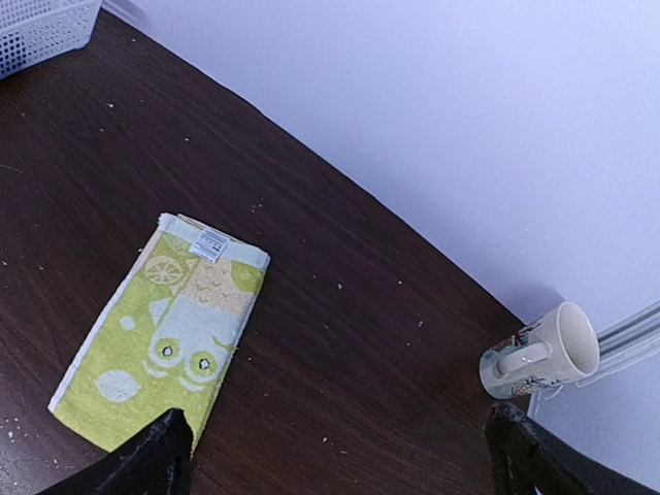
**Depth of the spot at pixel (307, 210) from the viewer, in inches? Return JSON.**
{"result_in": 17.5}

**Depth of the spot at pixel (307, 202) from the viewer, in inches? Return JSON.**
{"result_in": 17.7}

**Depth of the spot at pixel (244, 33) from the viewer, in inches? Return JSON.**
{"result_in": 17.5}

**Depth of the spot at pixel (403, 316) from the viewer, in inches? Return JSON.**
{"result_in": 16.3}

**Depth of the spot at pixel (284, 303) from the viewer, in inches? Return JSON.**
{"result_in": 14.3}

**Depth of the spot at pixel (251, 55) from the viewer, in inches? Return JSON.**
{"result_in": 18.2}

